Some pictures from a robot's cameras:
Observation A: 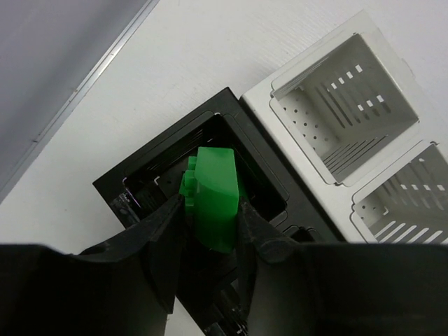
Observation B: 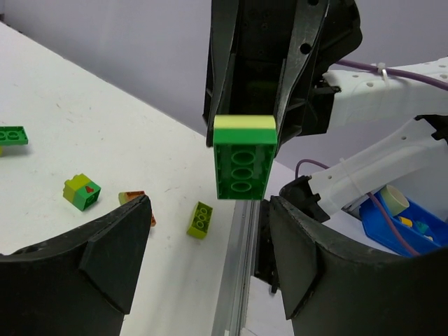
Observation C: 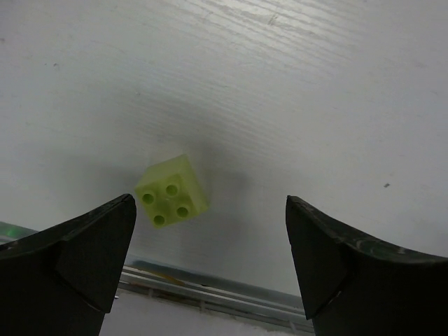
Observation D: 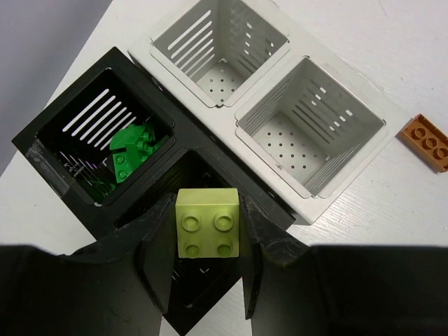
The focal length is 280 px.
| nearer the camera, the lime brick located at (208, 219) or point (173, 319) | the lime brick located at (208, 219) |
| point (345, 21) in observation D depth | 13.7 inches |
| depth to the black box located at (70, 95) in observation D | 8.1 inches |
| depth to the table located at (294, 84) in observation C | 7.3 inches |
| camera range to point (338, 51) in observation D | 13.4 inches |
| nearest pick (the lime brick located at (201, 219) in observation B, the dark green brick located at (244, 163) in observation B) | the dark green brick |
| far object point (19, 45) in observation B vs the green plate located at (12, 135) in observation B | point (19, 45) in observation B |
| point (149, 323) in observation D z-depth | 3.4 inches |
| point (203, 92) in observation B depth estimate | 27.8 inches |
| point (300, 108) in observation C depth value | 7.6 inches |
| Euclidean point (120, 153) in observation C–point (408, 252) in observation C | 7.1 inches |
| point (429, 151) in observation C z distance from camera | 8.1 inches |
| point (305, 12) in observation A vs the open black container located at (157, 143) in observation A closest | the open black container located at (157, 143) in observation A |
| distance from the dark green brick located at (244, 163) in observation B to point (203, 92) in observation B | 23.2 inches |
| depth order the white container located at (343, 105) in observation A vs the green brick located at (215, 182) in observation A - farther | the white container |
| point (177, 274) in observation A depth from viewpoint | 4.9 inches |
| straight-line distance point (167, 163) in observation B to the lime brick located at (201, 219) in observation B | 6.0 inches |
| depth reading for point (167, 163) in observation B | 22.7 inches |
